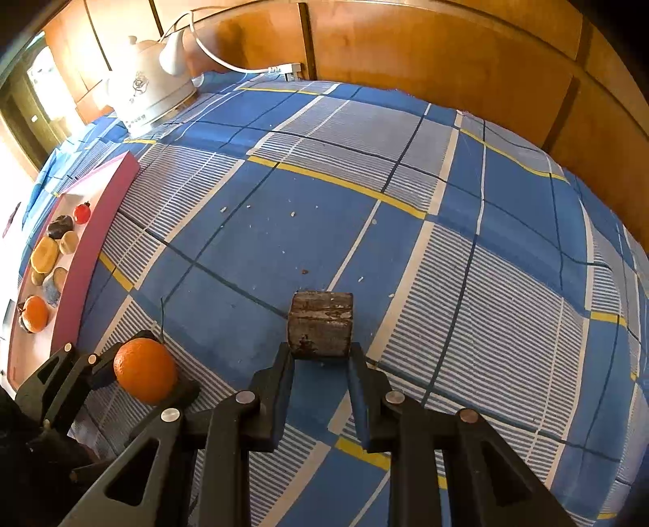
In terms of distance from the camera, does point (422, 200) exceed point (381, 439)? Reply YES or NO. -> YES
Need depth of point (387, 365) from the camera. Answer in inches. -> approx. 4.9 inches
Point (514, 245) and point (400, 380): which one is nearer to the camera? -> point (400, 380)
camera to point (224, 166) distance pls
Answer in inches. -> approx. 8.0 inches
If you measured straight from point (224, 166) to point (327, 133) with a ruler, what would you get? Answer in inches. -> approx. 4.1 inches
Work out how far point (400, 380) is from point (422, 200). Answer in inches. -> approx. 5.1 inches
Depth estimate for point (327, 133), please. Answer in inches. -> approx. 8.4 inches
